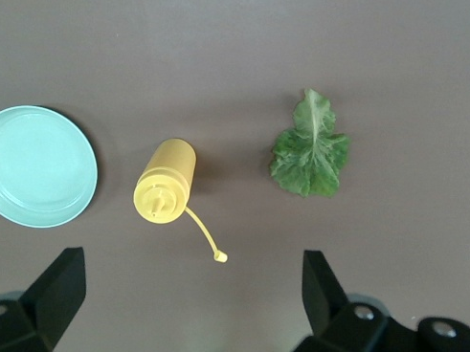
In the picture, would the bottle be moved right or left to get to the leaf?
right

Quick one: the leaf wider than 7 inches?
no

